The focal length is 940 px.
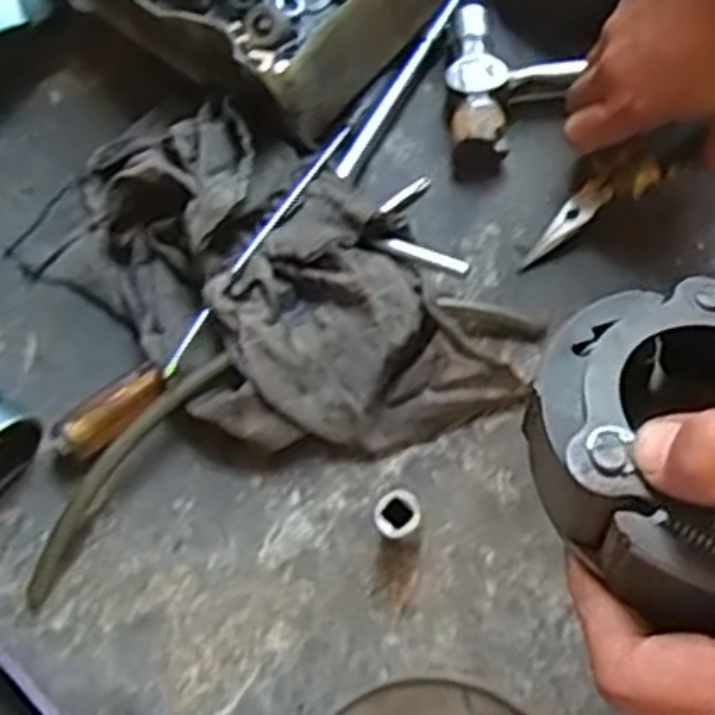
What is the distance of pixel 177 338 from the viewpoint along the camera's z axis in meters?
0.526

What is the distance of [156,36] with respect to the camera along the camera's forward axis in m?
0.606

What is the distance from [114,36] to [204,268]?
0.218 m

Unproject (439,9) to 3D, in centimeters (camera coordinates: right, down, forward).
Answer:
(5.4, -23.2, 60.5)

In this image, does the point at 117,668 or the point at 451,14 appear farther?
the point at 451,14

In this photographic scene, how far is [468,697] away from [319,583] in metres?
0.096

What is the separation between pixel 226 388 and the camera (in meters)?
0.512

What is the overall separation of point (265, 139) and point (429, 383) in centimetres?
17.9

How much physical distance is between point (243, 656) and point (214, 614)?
0.026m

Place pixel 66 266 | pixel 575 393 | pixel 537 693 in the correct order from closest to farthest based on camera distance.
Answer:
1. pixel 575 393
2. pixel 537 693
3. pixel 66 266

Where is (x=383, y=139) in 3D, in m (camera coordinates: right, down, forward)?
(0.017, -0.138, 0.585)

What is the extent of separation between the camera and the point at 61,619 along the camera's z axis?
0.505m

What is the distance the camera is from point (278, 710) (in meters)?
0.475

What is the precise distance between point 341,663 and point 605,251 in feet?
0.872

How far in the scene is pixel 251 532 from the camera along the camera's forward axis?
0.511 m

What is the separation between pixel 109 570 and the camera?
20.15 inches

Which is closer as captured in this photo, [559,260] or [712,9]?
[712,9]

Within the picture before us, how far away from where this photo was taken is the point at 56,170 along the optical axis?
2.020ft

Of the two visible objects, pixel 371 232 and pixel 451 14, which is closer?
pixel 371 232

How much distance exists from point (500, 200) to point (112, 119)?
272 mm

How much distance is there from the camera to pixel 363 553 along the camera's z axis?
49.7 cm

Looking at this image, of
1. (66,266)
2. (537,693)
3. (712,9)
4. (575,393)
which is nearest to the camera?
(575,393)

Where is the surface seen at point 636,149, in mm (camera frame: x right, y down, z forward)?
(162, -121, 528)
